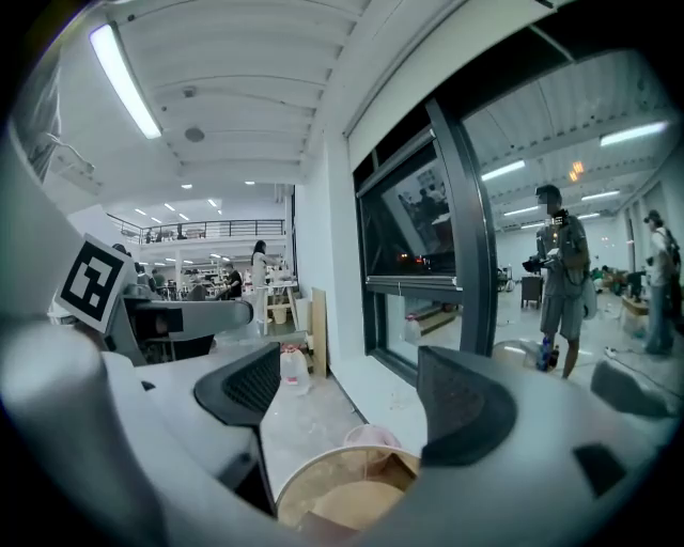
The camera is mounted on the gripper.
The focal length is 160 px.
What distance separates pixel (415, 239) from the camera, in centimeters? ~87.7 centimeters
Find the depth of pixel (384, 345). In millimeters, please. ~1423 millimeters
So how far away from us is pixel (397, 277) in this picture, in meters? ~0.993 meters
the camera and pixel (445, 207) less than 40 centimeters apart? nope
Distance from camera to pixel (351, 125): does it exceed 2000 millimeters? nope
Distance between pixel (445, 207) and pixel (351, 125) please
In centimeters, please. ~124.1 centimeters
